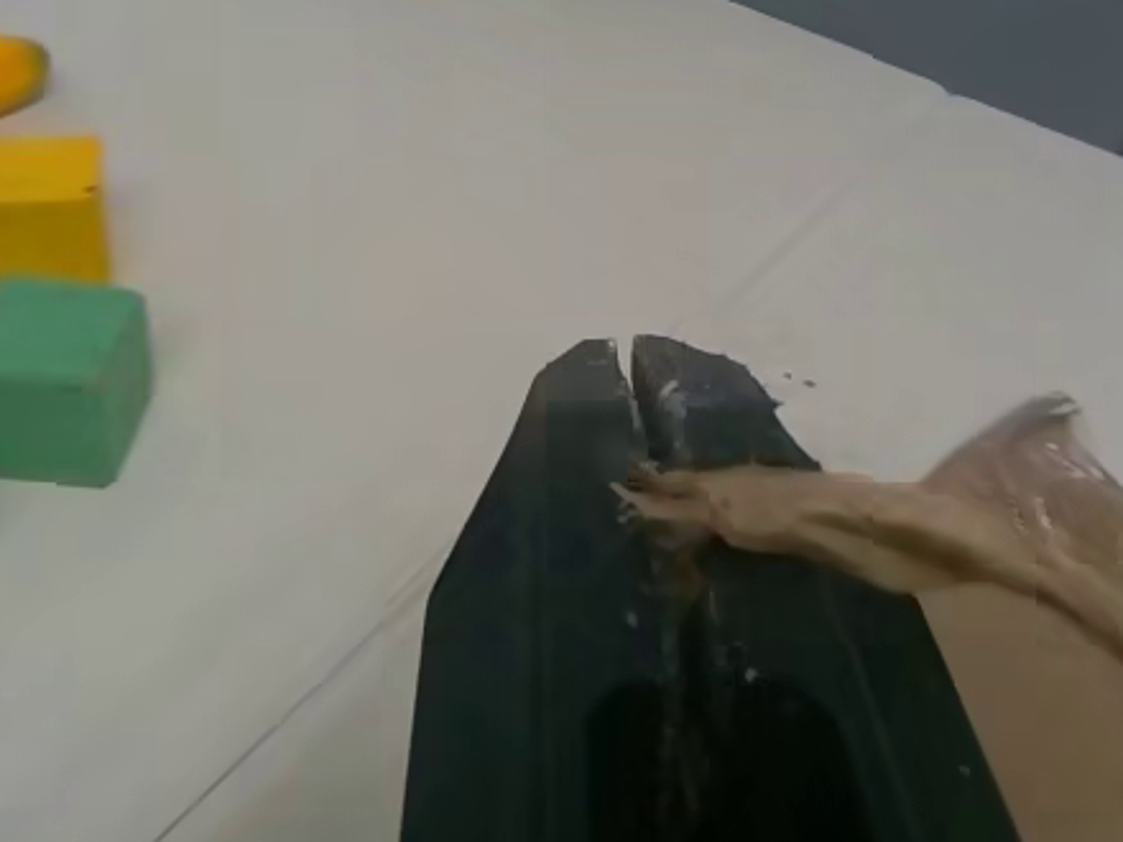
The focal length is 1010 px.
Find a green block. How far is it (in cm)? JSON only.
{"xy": [44, 373], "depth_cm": 26.5}
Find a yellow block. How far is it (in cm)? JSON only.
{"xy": [31, 190], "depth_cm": 32.6}
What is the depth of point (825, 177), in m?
0.506
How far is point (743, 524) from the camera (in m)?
0.065
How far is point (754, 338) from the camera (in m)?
0.388
